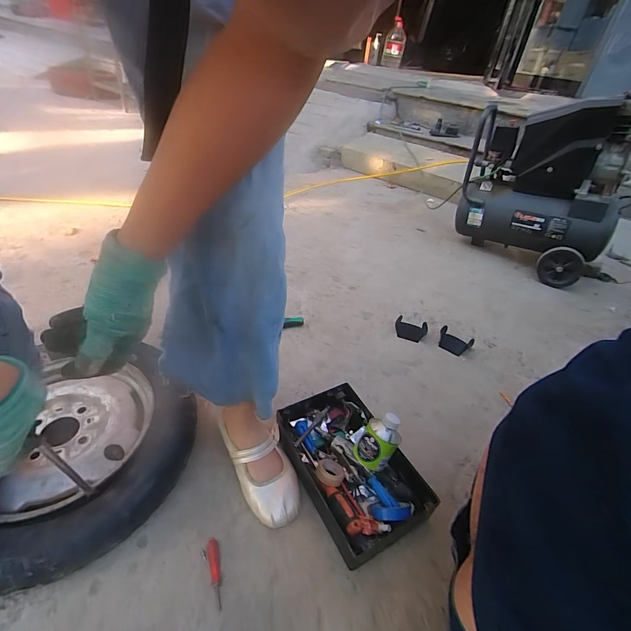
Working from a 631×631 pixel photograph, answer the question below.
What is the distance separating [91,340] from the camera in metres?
0.323

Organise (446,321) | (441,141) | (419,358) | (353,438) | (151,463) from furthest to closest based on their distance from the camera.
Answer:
(441,141) > (446,321) > (419,358) > (353,438) > (151,463)

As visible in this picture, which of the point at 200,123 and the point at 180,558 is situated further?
the point at 180,558

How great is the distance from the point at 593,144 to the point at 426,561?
1.191 metres

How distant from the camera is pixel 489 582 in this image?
0.305 metres

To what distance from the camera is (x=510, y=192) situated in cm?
122.7

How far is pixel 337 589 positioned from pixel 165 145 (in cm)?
62.1

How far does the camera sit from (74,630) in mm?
479

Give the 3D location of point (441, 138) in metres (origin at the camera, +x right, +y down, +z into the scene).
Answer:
(0.700, -0.985, 2.012)

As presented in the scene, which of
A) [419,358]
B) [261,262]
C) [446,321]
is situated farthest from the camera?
[446,321]

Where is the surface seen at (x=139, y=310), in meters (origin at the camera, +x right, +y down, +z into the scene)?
(-0.163, -0.004, 0.334)

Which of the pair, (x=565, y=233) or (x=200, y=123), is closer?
(x=200, y=123)

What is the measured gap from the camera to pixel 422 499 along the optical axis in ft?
2.014

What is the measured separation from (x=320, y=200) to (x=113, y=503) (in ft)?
4.890

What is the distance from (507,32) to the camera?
2071 millimetres

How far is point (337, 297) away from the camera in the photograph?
1.152 m

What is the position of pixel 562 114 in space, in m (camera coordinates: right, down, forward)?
(0.752, -0.612, 1.101)

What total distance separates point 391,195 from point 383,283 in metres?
0.819

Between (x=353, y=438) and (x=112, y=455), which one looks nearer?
(x=112, y=455)

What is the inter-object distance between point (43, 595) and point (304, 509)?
0.383 metres

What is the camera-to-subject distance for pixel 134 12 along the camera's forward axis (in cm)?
34.5

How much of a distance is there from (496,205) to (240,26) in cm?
121.7

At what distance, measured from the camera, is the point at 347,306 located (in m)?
1.115
